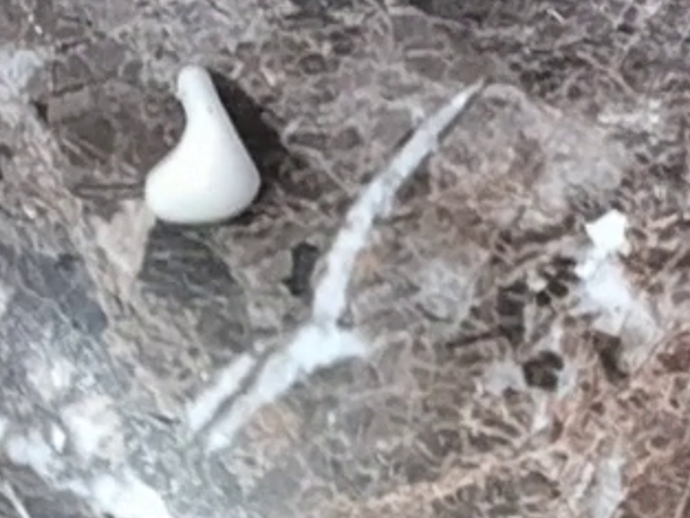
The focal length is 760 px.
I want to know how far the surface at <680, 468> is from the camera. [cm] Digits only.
9.5

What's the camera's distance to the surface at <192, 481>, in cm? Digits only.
11.2

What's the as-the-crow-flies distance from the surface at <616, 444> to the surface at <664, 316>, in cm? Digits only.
1.9

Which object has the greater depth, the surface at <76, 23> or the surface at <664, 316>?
surface at <76, 23>

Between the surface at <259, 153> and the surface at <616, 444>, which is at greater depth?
surface at <259, 153>

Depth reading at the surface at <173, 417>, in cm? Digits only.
11.6

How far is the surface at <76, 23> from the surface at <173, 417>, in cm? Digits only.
8.6

